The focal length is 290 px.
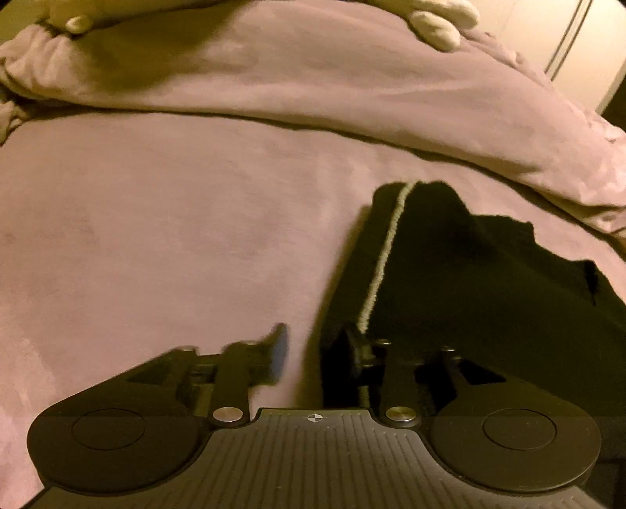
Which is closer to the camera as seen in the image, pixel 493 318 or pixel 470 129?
pixel 493 318

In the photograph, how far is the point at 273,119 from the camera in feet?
0.95

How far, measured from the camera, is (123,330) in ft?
0.50

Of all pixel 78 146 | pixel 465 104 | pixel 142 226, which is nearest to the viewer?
pixel 142 226

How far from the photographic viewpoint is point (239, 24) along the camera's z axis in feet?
0.82

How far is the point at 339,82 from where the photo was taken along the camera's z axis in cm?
28.5

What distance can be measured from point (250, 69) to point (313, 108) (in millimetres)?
88

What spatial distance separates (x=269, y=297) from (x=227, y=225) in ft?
0.22

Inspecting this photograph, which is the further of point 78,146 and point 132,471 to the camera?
point 78,146

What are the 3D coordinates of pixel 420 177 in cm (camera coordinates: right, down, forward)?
(11.1, -8.5, 28.3)

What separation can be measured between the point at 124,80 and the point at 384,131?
321 mm

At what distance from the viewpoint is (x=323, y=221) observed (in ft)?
0.75

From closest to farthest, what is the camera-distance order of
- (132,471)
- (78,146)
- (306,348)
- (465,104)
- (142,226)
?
1. (132,471)
2. (306,348)
3. (142,226)
4. (78,146)
5. (465,104)

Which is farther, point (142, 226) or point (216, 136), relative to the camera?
point (216, 136)

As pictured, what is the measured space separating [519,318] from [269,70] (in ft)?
1.14

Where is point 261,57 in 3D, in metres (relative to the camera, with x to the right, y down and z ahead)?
(-0.057, -0.227, 0.269)

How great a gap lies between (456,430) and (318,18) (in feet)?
1.27

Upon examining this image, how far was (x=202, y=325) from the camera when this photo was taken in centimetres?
16.7

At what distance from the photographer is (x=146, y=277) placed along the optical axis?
0.17 m

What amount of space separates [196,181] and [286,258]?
106 mm

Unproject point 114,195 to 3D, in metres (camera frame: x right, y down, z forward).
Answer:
(-0.171, -0.055, 0.205)

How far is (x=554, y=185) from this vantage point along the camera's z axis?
308mm

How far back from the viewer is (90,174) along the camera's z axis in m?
0.21
